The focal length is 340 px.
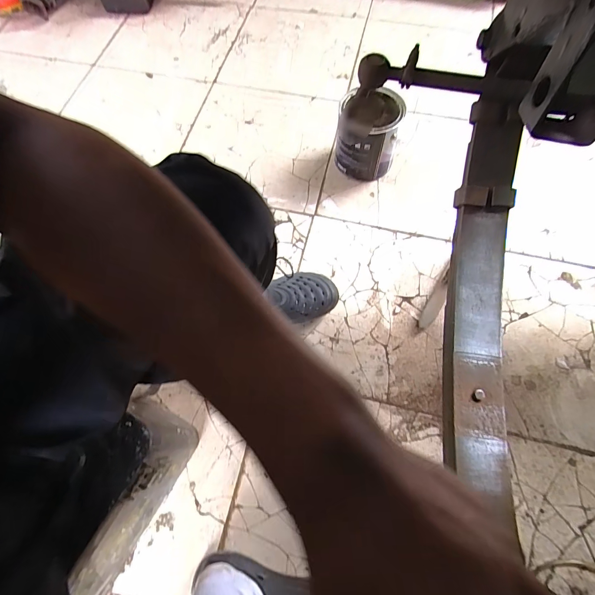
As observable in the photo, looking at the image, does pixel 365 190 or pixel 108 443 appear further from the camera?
pixel 365 190

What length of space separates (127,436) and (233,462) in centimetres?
25.0

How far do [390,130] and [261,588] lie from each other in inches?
33.72

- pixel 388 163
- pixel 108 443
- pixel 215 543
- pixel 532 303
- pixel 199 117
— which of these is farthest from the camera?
pixel 199 117

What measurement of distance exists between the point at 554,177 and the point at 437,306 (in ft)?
1.773

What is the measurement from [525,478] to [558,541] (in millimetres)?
97

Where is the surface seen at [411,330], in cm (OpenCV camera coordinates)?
(24.3, 7.1, 71.9)

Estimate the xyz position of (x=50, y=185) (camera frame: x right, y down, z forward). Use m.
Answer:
(-0.131, -0.060, 0.179)

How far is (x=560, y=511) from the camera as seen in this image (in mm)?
583

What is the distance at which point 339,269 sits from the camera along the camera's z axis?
2.574 feet

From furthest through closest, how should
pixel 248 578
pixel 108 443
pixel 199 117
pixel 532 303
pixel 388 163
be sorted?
pixel 199 117
pixel 388 163
pixel 532 303
pixel 248 578
pixel 108 443

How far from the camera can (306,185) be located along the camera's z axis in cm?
86.8

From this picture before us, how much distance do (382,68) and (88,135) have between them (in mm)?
379

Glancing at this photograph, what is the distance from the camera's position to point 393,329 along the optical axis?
2.374 ft

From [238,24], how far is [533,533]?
1479mm

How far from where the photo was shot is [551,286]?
731 millimetres

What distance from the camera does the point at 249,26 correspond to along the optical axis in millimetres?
1031

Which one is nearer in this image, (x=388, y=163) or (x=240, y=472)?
(x=240, y=472)

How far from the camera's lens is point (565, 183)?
2.915 feet

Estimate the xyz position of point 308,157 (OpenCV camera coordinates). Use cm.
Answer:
(2.9, -37.6, 90.7)

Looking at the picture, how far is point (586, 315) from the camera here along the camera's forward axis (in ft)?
2.322

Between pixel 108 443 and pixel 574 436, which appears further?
pixel 574 436

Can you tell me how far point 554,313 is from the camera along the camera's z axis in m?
0.706
